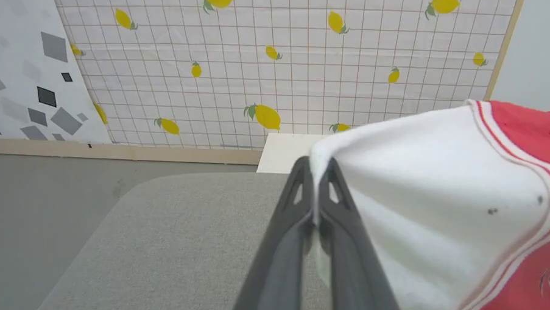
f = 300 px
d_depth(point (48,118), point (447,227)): 963 millimeters.
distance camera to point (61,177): 1121 millimeters.
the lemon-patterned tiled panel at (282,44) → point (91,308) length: 718 millimeters.
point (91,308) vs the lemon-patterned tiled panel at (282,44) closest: Point (91,308).
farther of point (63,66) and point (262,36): Point (63,66).
